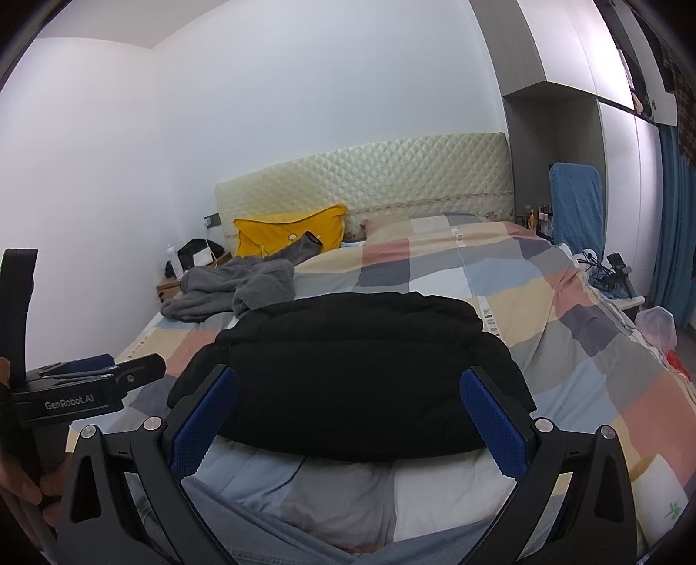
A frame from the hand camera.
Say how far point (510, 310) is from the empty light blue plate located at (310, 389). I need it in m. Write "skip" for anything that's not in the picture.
skip
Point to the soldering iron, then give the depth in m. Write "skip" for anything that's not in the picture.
skip
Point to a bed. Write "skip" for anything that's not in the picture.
(192, 339)
